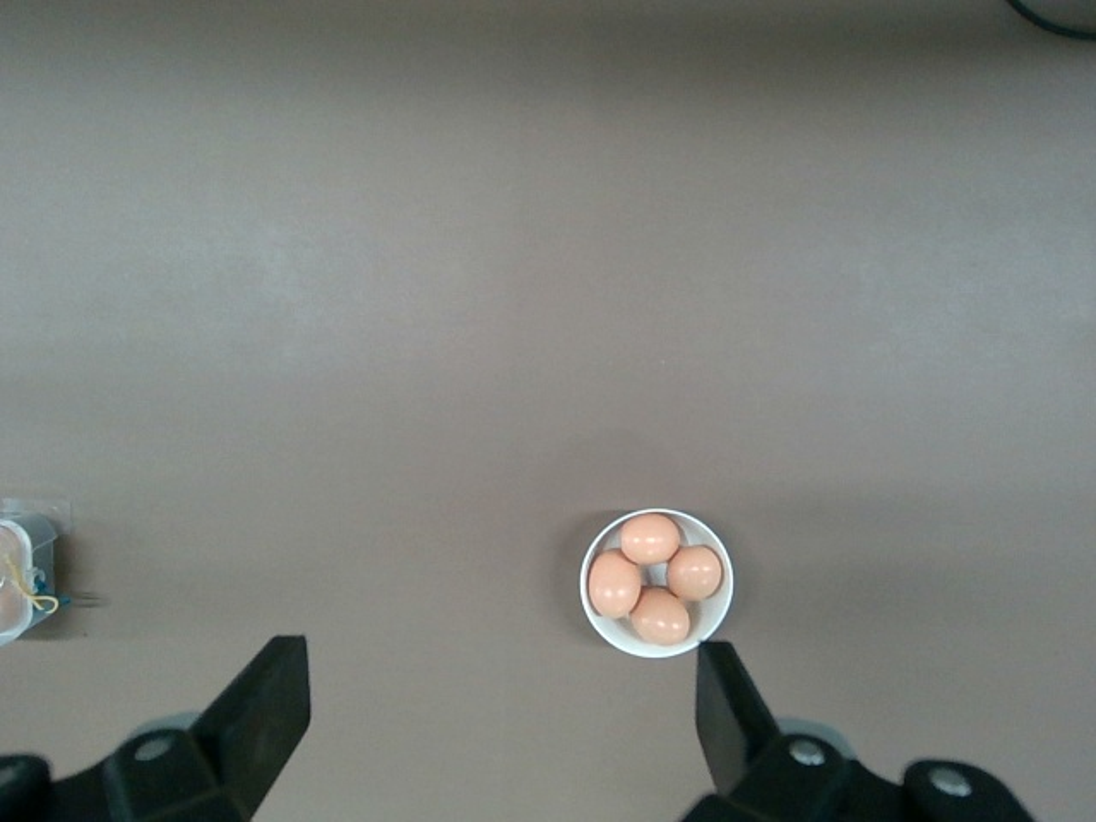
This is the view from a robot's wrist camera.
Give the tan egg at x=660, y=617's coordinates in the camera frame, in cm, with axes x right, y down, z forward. (8.3, 15.6, 50.8)
